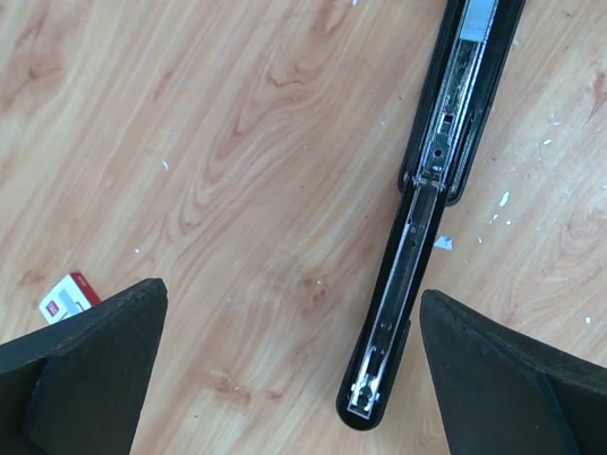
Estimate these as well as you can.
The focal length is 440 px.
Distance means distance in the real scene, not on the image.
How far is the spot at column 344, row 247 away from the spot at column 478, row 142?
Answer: 0.098 m.
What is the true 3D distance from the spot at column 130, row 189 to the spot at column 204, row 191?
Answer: 0.059 m.
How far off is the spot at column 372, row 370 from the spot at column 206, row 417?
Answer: 0.129 m.
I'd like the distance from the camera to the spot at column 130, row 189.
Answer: 0.316 m.
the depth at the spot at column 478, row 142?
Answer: 0.250 m.
